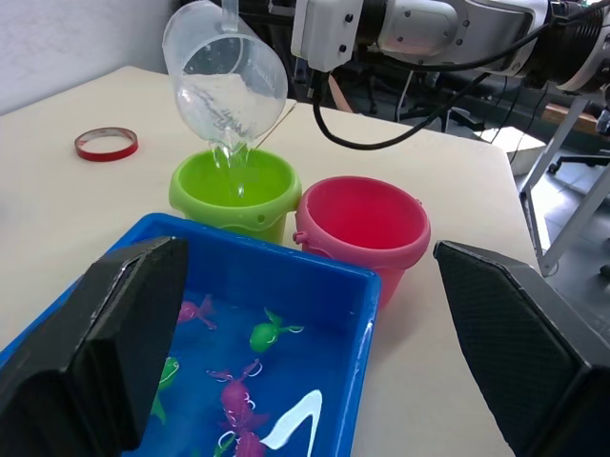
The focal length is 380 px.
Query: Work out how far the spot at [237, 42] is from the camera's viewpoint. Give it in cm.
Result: About 26.9 centimeters
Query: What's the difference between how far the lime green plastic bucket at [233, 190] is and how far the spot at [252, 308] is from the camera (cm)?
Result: About 5.8 centimeters
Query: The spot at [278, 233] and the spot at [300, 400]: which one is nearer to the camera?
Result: The spot at [300, 400]
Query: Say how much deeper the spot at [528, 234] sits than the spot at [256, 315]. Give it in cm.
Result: About 14.3 centimeters
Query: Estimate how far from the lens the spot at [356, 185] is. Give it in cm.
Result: About 32.3 centimeters
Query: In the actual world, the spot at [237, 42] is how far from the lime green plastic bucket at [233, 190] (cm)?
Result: About 12.8 centimeters
